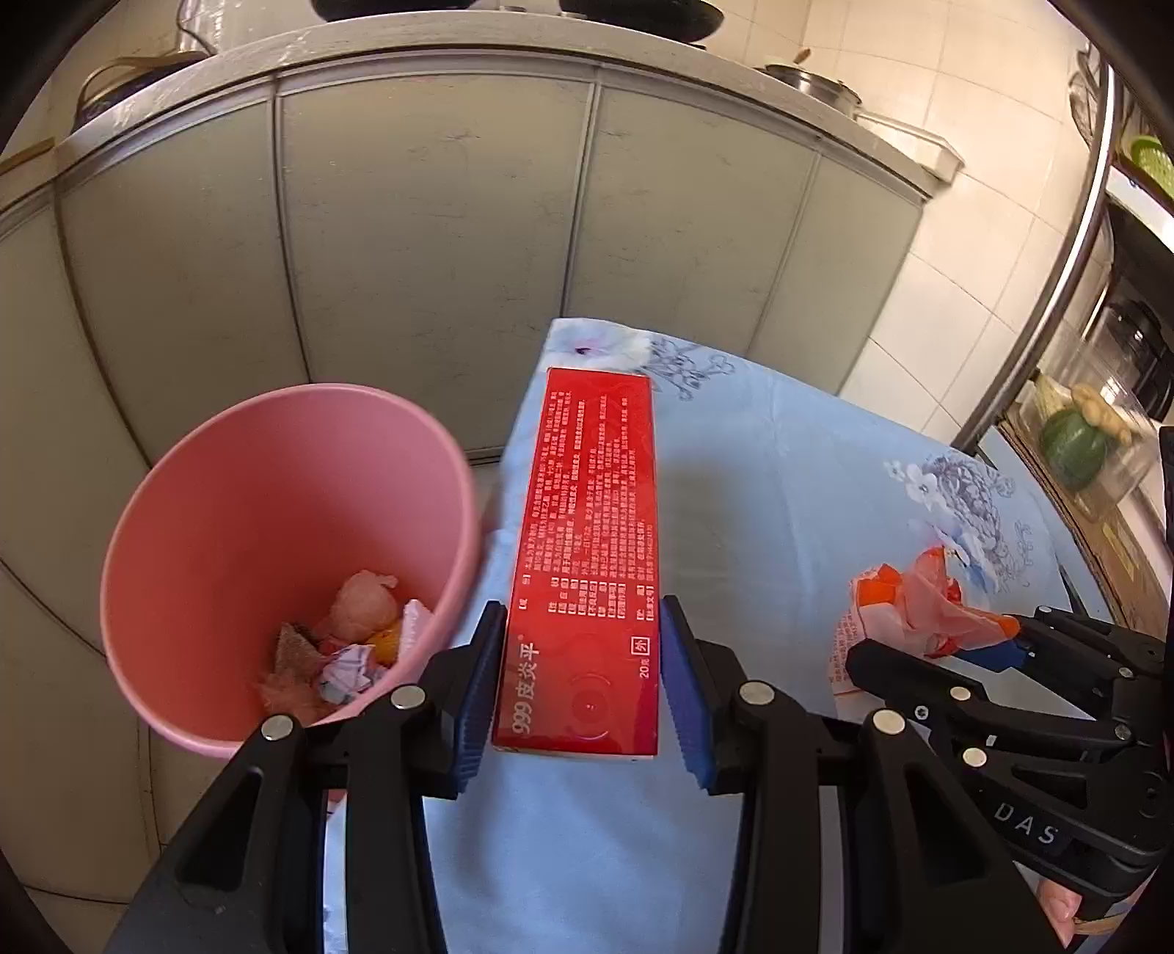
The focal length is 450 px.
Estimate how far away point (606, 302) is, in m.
0.66
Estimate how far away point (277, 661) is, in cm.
28.2
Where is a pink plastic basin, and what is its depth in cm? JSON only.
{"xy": [303, 488], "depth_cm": 28.0}
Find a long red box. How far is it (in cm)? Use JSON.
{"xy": [580, 667], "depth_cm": 10.7}
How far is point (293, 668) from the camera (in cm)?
27.5
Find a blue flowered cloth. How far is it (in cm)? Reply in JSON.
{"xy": [784, 488], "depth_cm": 25.9}
